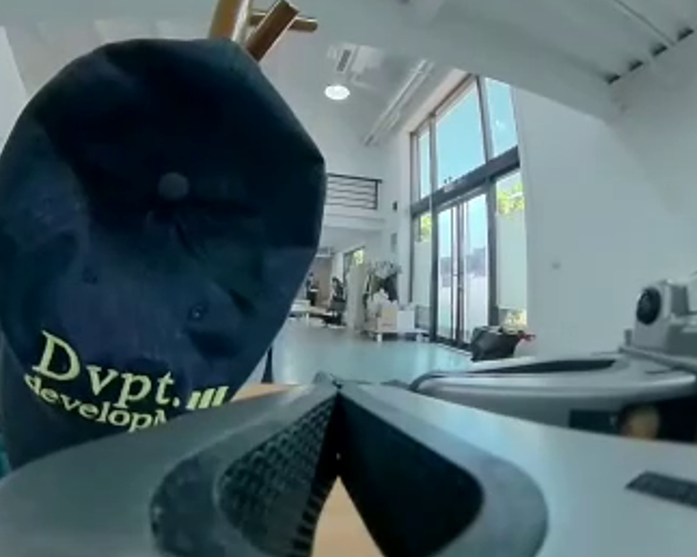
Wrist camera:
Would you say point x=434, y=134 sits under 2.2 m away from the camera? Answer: No.
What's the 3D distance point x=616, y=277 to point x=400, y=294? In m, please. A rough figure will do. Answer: 3.1
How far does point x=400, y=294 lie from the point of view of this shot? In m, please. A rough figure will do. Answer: 5.0
